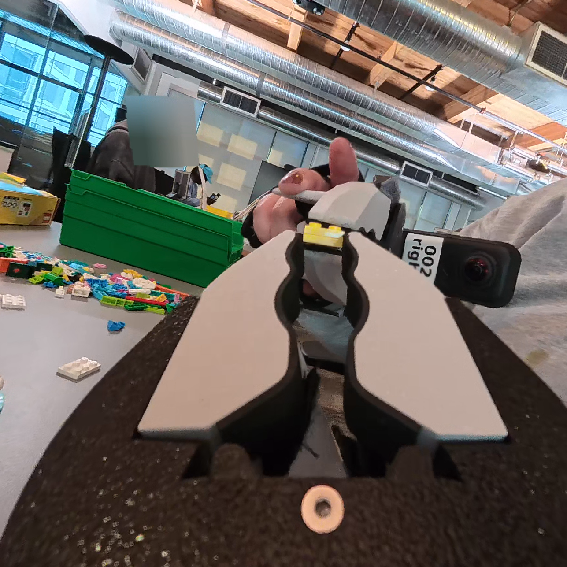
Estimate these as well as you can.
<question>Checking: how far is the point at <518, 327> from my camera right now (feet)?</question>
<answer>0.7</answer>
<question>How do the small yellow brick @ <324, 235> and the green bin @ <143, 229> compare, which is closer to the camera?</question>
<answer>small yellow brick</answer>
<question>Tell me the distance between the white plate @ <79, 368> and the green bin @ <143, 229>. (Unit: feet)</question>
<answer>1.3</answer>
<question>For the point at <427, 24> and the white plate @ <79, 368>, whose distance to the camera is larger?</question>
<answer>point at <427, 24></answer>
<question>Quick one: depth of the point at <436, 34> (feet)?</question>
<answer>8.1</answer>
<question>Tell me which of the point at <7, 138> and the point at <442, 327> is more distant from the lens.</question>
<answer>point at <7, 138></answer>
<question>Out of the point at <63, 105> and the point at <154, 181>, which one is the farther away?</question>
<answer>point at <63, 105></answer>
